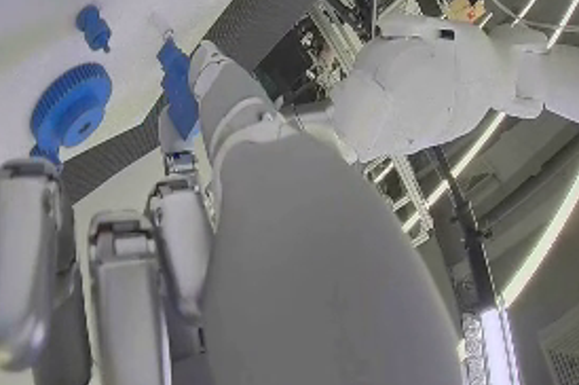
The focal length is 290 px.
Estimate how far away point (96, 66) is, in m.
0.168
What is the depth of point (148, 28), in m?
0.192
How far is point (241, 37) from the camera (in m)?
0.408
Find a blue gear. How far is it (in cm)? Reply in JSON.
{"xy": [70, 111], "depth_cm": 16.1}
